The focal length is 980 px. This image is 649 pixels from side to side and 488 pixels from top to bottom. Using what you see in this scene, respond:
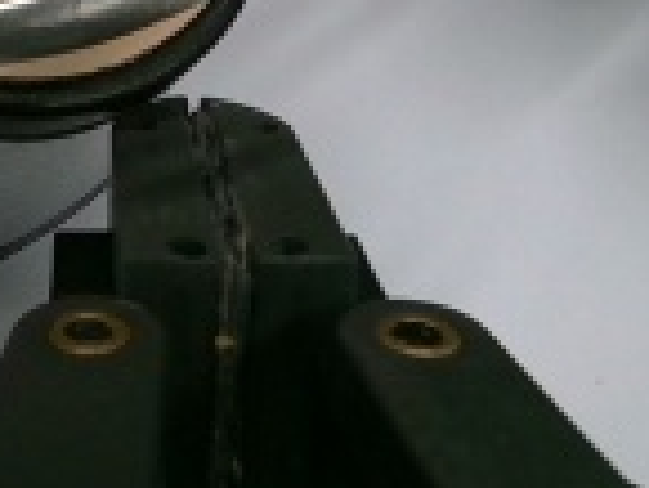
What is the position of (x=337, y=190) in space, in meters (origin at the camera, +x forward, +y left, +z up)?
(0.156, -0.002, 0.009)

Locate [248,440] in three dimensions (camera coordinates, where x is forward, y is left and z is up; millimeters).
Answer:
(77, 6, -15)

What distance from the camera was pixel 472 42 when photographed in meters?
0.179

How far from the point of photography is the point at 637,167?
0.597 feet

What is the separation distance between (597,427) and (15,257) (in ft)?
0.292

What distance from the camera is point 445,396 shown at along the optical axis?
6.7 cm

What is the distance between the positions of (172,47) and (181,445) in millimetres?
35

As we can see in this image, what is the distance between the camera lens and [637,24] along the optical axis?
0.646 ft

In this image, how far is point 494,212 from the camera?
166 mm

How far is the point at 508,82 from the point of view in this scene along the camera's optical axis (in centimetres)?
17.8

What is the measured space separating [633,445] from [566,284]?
2.5 cm

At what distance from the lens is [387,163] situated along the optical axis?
0.161m

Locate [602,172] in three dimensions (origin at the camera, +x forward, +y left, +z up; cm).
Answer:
(17.8, -4.6, 1.3)

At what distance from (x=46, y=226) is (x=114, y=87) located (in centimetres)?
3.9

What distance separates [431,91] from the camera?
171 mm

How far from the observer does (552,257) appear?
0.167 meters

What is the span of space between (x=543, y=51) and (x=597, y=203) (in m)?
0.030
